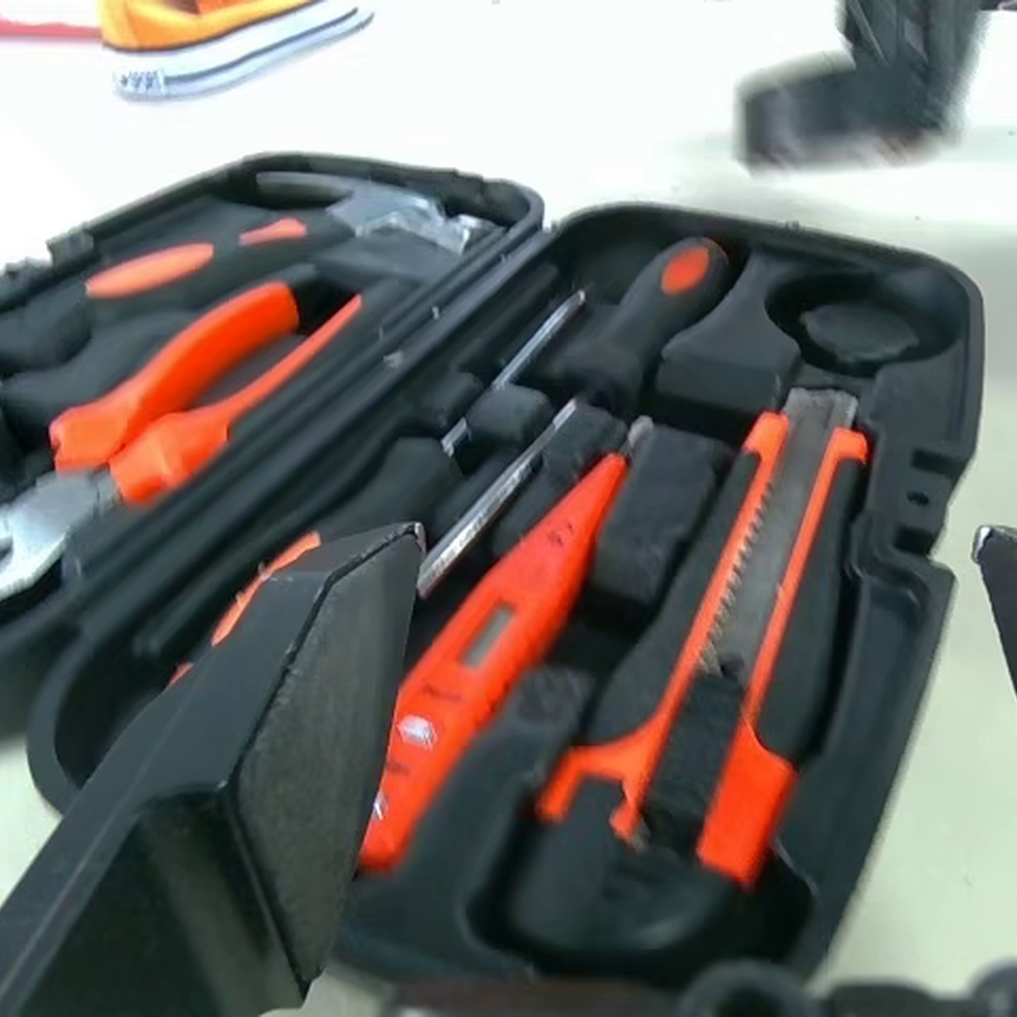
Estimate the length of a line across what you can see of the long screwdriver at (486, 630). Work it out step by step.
Actual size: about 1.9 cm
Edge pixels: (458, 610), (534, 664)
Apparent size = sqrt((534 - 458)^2 + (664 - 610)^2) = 93 px
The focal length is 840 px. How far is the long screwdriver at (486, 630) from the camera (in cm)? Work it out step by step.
Distance from the camera = focal length * actual size / apparent size = 840 * 1.9 / 93 = 17.2 cm
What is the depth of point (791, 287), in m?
0.268
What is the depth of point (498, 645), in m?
0.163
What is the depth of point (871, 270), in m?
0.271
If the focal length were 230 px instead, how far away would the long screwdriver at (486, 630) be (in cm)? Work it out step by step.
Distance from the camera = focal length * actual size / apparent size = 230 * 1.9 / 93 = 4.7 cm
